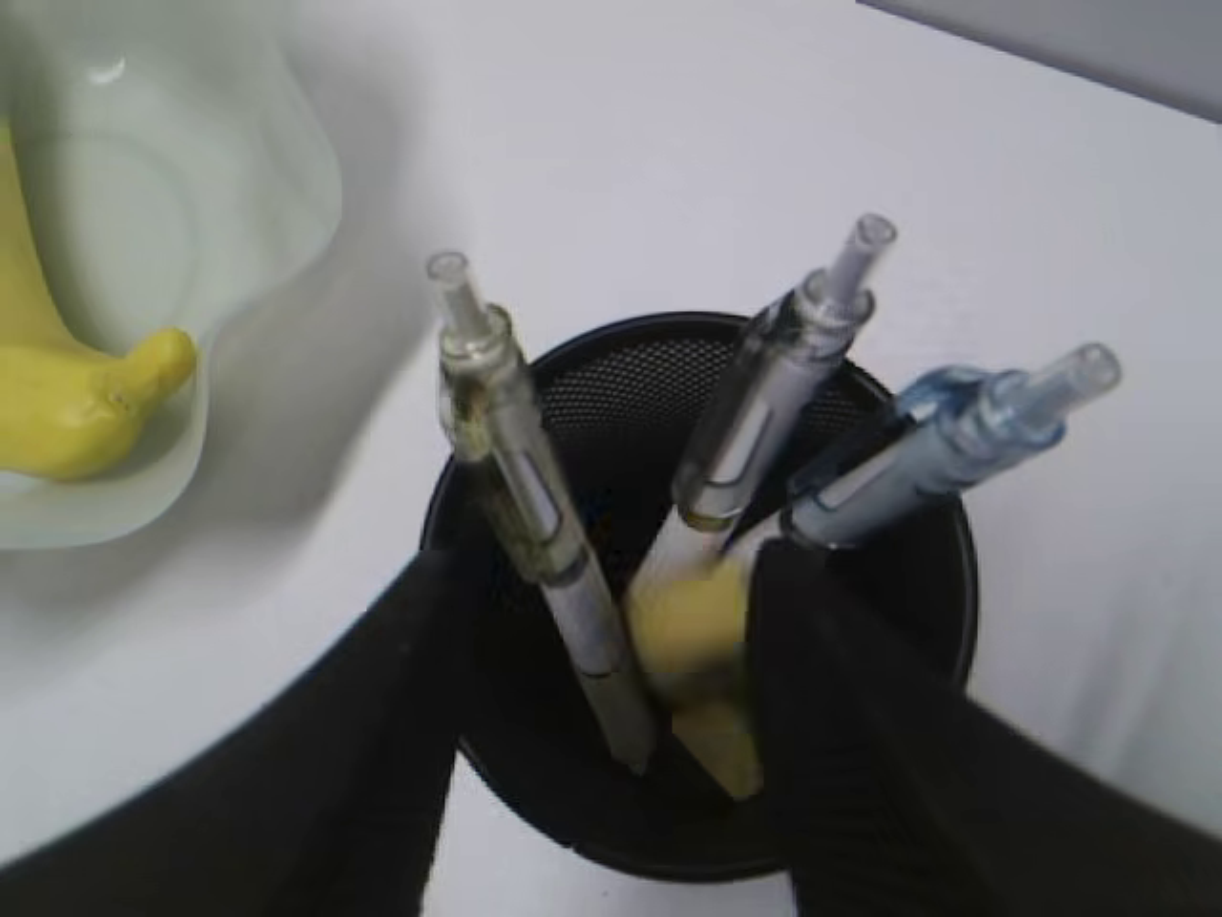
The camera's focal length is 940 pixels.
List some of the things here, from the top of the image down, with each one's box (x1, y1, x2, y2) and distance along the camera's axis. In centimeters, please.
white bowl: [0, 0, 342, 548]; 27.8 cm
clear pen: [729, 344, 1123, 562]; 11.7 cm

